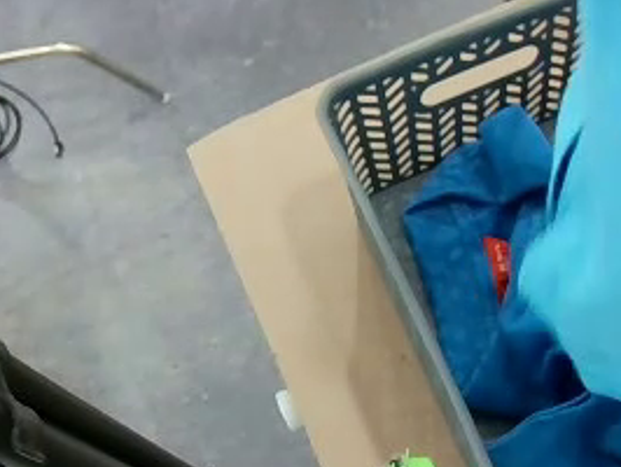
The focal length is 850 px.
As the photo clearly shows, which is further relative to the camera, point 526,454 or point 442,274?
point 442,274

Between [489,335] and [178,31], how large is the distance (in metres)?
1.453

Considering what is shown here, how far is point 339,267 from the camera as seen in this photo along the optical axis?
22.71 inches

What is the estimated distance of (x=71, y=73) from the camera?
1824 mm

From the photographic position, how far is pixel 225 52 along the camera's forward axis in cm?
178.2

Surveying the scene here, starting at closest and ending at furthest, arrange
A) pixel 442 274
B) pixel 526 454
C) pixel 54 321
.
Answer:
pixel 526 454 → pixel 442 274 → pixel 54 321

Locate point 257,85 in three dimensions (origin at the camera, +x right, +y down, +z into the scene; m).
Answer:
(-0.104, -0.306, 1.731)

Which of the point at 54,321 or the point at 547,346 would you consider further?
the point at 54,321

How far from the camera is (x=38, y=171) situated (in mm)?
1725

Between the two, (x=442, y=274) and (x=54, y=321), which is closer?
(x=442, y=274)

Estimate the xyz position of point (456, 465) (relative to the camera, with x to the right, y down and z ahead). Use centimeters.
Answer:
(9.2, 14.1, 50.5)

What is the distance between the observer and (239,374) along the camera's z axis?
1.481m

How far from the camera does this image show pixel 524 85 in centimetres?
55.1

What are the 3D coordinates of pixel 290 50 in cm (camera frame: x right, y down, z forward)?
(-3.6, -38.5, 175.7)

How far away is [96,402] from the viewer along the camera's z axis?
4.903 feet

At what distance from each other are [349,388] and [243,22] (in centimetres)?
139.7

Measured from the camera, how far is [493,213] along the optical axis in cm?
55.3

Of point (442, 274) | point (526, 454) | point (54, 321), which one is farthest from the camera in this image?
point (54, 321)

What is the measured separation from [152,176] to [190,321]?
0.325m

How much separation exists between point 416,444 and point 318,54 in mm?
1325

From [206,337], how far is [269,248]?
0.957 m

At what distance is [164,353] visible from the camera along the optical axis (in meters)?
1.517

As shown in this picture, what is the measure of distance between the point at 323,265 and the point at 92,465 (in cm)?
24.3
